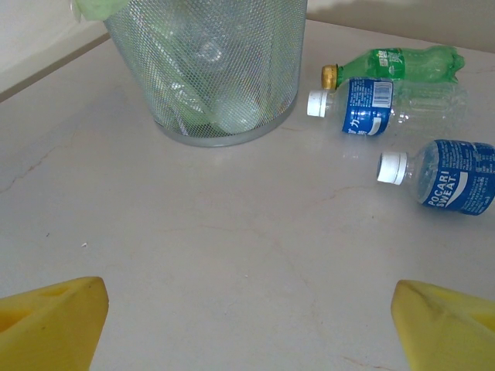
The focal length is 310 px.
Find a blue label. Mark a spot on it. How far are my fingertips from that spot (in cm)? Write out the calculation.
Where the fingertips would meet: at (250, 294), depth ~ 9.4 cm
Blue label: at (379, 104), depth ~ 31.8 cm
Forward = object depth - fingertip depth = 31.8 - 9.4 = 22.4 cm
Right of the fingertips ~ 13.9 cm
Down from the fingertips ~ -11.9 cm
Straight-line distance = sqrt(forward**2 + right**2 + down**2) = sqrt(22.4**2 + 13.9**2 + (-11.9)**2) = 28.9 cm
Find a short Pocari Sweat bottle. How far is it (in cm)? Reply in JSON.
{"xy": [448, 176], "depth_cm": 25.1}
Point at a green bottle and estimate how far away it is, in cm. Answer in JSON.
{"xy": [402, 63], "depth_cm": 35.3}
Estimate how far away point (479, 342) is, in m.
0.061
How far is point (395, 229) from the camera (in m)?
0.285
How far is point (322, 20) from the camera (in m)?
0.591
